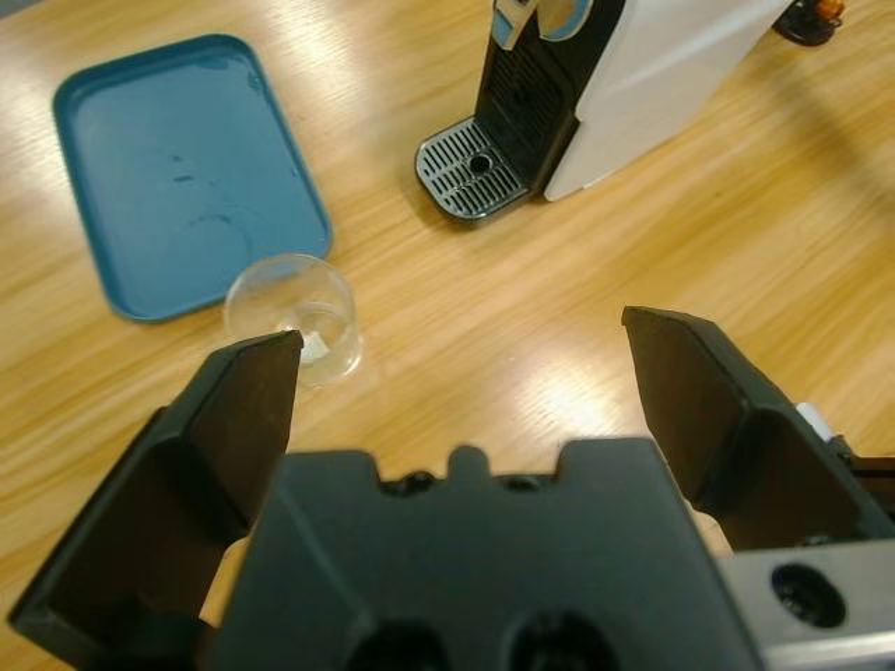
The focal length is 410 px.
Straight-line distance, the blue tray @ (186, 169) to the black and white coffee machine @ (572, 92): 30.4 centimetres.
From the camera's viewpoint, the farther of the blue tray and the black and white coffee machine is the blue tray.
